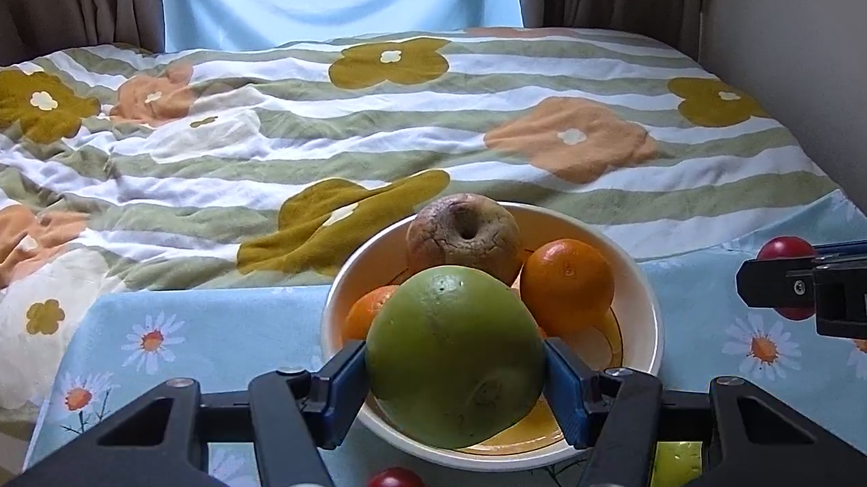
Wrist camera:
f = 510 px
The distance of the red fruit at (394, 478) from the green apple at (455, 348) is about 0.139m.
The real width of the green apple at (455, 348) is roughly 0.047m.
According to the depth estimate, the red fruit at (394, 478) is 0.225m from the camera.
